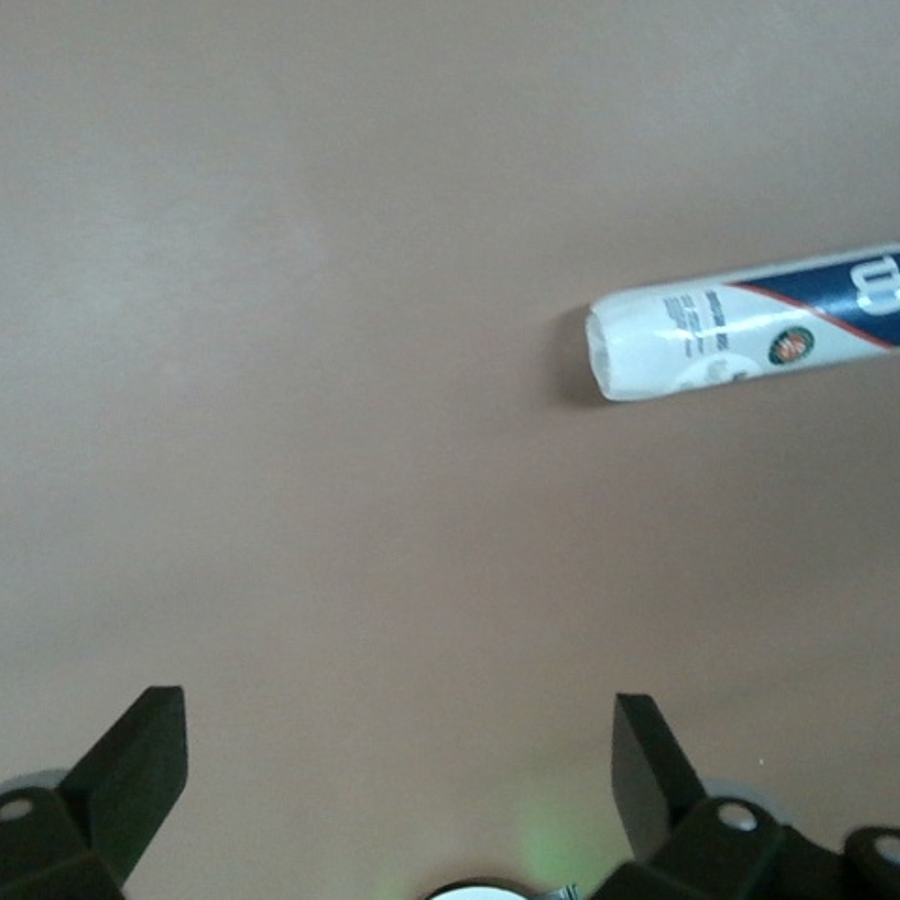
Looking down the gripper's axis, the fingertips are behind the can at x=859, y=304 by 31.2 centimeters.
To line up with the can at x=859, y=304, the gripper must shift right.
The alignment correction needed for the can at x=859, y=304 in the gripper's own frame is 27.5 centimeters right and 13.4 centimeters up.
